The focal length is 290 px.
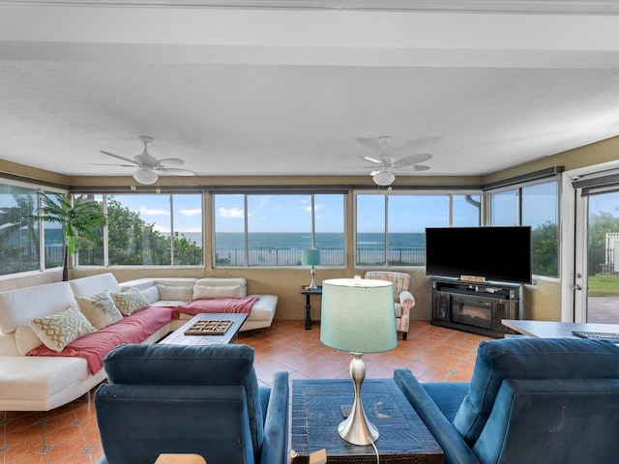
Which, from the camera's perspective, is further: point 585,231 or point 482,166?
point 482,166

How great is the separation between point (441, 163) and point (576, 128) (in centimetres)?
161

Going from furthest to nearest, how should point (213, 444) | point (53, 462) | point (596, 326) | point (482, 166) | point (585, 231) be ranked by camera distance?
point (482, 166) > point (585, 231) > point (596, 326) > point (53, 462) > point (213, 444)

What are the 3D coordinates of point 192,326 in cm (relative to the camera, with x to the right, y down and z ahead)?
(-130, 105, 324)

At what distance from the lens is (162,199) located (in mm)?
5418

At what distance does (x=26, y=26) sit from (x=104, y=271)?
16.8 feet

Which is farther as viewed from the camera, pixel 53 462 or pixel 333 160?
pixel 333 160

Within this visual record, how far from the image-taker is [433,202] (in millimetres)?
5348

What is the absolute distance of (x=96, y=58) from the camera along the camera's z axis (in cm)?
133

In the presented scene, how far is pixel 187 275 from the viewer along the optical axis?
5324mm

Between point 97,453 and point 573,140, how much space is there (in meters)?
5.32

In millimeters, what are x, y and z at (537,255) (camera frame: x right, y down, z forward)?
(3338, 347, 4258)

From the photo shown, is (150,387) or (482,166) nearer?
(150,387)

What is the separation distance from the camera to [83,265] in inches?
213

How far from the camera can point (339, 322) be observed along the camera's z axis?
1.27 meters

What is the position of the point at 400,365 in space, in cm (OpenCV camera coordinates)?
(105, 154, 334)

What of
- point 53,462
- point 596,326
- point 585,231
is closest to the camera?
point 53,462

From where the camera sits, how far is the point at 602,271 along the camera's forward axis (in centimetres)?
346

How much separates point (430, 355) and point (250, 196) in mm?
3835

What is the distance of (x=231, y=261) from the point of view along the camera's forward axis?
5.43 metres

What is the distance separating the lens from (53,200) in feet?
16.8

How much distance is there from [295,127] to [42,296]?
308 cm

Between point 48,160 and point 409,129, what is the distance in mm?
4951
